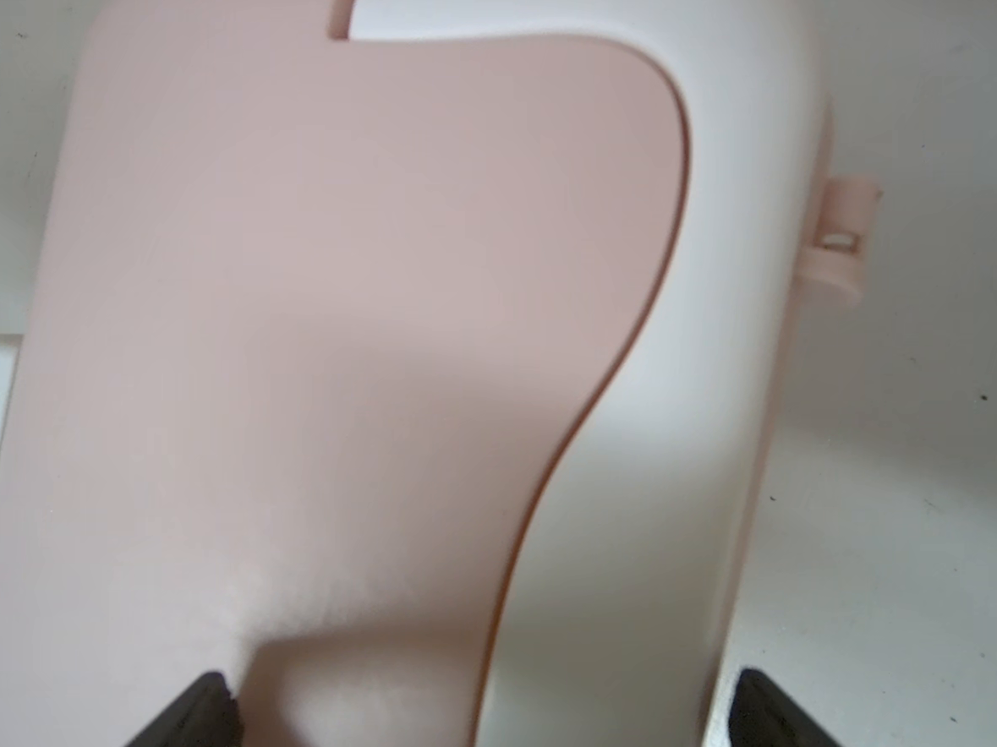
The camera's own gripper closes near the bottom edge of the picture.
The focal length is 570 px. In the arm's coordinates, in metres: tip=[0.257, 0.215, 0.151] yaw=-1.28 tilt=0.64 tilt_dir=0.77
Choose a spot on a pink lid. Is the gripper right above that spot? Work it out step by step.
Pink lid: at (333, 281)
Where the gripper would land: (473, 709)
Gap right in the image ≈ -0.021 m
Gap up in the image ≈ 0.067 m
Image right, in the arm's axes = (cos(yaw), sin(yaw)) = (cos(-1.28), sin(-1.28)) = (0.287, -0.958)
Image up, in the arm's axes = (-sin(yaw), cos(yaw)) = (0.958, 0.287)
Move = gap right × image right + gap up × image up = -0.021 × (0.287, -0.958) + 0.067 × (0.958, 0.287) = (0.058, 0.039) m
Goal = tip + move = (0.257, 0.215) + (0.058, 0.039) = (0.315, 0.254) m
Distance to move = √(0.058² + 0.039²) = 0.070 m
Lined up (within 0.02 m)? 0.070 ≥ 0.02, so no
